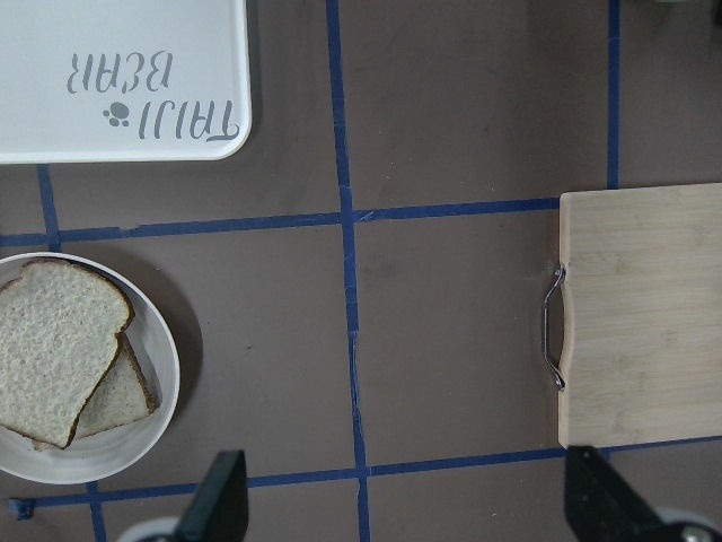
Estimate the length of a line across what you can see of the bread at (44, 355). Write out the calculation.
True size ~ 13.7 cm
Opposite edges: (11, 429), (84, 267)
Apparent size = sqrt((84 - 11)**2 + (429 - 267)**2) = 178 px
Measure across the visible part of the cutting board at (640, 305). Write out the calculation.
True size ~ 23.5 cm
Opposite edges: (640, 189), (640, 442)
Apparent size = 442 - 189 = 253 px
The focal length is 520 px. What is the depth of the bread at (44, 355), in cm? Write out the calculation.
Distance = focal length * true size / apparent size = 520 * 13.7 / 178 = 40.0 cm
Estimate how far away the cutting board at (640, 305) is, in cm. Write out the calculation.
Distance = focal length * true size / apparent size = 520 * 23.5 / 253 = 48.3 cm
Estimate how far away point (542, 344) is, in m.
0.48
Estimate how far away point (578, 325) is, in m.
0.47
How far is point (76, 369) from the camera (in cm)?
41.7
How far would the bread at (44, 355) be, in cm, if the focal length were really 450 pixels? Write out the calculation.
Distance = focal length * true size / apparent size = 450 * 13.7 / 178 = 34.6 cm
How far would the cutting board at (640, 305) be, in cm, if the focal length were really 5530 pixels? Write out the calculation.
Distance = focal length * true size / apparent size = 5530 * 23.5 / 253 = 513.7 cm
